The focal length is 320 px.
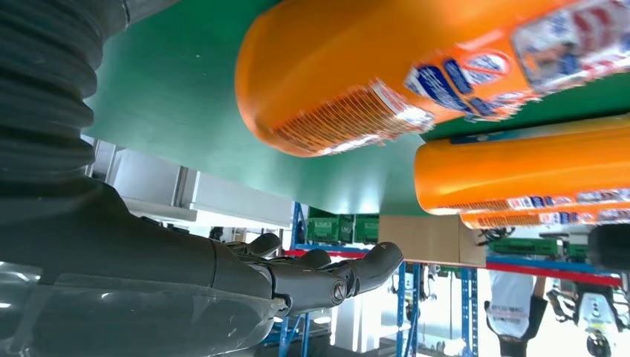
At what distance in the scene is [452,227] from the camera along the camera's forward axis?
0.731 meters

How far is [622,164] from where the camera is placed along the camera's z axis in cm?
22.5

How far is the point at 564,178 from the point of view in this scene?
245 millimetres

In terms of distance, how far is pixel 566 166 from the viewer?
0.241 meters

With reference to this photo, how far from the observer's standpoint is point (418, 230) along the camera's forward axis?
766mm

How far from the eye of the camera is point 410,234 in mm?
776
